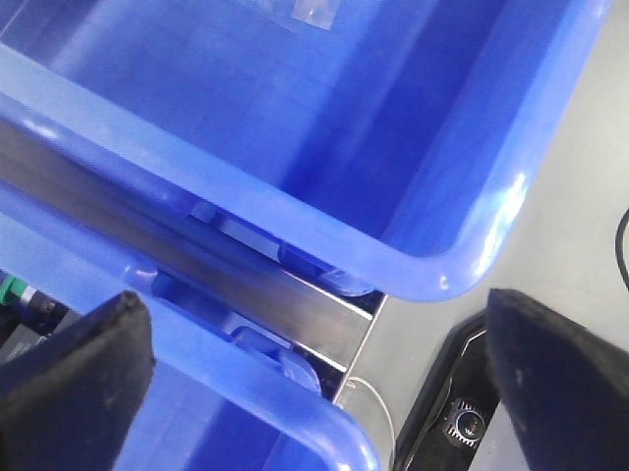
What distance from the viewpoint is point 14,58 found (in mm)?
180

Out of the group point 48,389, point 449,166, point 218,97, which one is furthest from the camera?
point 218,97

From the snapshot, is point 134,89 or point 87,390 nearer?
point 87,390

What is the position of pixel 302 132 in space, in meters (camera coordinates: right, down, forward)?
(-0.009, -0.058, 0.340)

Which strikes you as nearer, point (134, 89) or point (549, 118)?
point (549, 118)

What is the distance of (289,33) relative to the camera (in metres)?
0.358

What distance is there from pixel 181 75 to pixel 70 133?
169 millimetres

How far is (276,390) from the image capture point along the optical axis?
0.544 ft

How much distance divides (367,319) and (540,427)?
19.8cm

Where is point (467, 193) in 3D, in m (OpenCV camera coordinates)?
(0.061, -0.009, 0.194)

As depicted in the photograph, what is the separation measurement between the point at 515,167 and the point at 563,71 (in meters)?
0.045

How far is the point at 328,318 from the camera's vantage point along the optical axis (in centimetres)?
28.9

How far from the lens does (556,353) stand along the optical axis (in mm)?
87

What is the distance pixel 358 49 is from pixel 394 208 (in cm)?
12.3

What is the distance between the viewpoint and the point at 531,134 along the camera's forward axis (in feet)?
0.608

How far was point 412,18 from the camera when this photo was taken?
36.5cm

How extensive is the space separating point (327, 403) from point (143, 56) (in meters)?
0.284

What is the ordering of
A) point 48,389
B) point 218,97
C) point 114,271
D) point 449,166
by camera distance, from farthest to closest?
1. point 218,97
2. point 449,166
3. point 114,271
4. point 48,389

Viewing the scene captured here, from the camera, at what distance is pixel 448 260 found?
0.175 metres

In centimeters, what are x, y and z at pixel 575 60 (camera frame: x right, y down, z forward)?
(10.2, -6.1, 19.3)

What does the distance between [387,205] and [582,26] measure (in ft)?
0.540

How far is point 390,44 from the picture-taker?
36.0cm

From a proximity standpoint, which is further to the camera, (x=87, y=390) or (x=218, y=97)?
(x=218, y=97)
